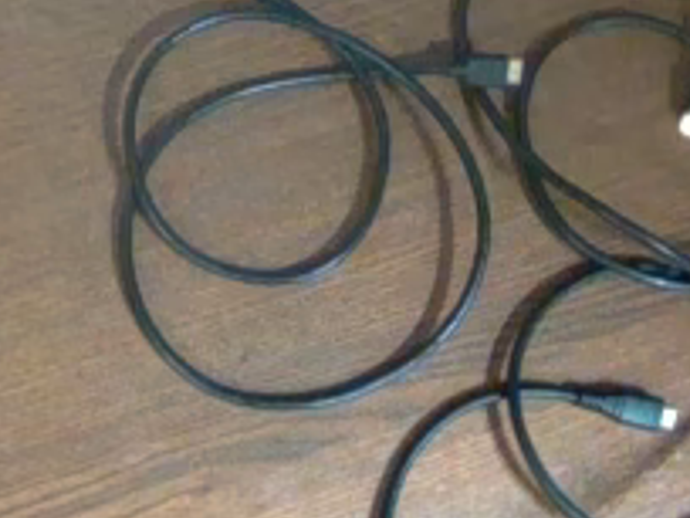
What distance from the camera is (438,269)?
0.518 m

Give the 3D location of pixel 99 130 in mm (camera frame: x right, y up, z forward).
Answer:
(-113, 59, 491)

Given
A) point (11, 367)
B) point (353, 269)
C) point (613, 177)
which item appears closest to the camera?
point (11, 367)

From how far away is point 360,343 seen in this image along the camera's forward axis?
50.3cm

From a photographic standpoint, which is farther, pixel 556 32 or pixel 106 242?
pixel 556 32

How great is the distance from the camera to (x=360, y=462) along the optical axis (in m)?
0.493

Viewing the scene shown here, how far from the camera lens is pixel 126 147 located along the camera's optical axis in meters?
0.490

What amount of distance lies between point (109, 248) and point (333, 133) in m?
0.118

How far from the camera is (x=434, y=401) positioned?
506 mm

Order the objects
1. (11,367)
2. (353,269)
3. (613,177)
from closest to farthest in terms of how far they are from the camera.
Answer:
1. (11,367)
2. (353,269)
3. (613,177)

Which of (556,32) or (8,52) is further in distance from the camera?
(556,32)

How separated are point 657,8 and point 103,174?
0.956ft

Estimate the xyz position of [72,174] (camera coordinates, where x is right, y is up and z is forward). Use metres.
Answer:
(-0.124, 0.038, 0.484)

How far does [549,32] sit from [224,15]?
0.161 metres

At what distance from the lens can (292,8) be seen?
1.707 ft

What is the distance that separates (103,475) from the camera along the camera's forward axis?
0.464 metres

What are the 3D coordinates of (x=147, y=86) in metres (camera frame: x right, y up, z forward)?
(-0.093, 0.080, 0.501)

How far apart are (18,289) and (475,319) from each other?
0.207 meters

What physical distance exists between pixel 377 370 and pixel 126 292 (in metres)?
0.117

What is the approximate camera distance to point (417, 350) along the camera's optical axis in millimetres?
504

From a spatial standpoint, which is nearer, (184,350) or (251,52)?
(184,350)

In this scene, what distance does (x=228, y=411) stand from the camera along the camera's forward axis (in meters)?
0.482

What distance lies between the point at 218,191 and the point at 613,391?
20.2cm
